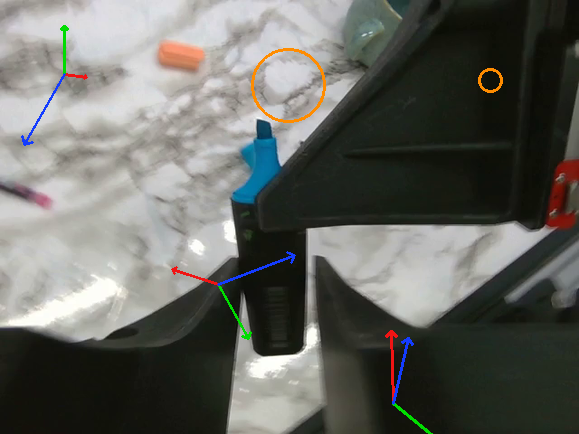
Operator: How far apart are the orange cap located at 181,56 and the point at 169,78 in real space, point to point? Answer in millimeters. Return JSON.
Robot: {"value_mm": 25}
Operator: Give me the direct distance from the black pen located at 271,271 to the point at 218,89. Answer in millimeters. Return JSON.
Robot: {"value_mm": 303}
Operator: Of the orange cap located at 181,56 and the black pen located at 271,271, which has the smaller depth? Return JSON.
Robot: {"value": "black pen"}
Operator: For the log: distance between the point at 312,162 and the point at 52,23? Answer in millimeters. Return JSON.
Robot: {"value_mm": 367}
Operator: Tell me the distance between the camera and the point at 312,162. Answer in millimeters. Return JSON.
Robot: {"value_mm": 116}
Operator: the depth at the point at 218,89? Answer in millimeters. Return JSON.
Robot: {"value_mm": 382}
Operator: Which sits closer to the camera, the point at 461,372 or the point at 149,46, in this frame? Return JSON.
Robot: {"value": "point at 461,372"}
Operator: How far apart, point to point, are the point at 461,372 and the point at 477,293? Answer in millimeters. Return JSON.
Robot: {"value_mm": 465}
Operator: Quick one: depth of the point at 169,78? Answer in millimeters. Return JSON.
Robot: {"value_mm": 366}
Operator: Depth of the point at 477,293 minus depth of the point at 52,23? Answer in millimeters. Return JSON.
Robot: {"value_mm": 103}
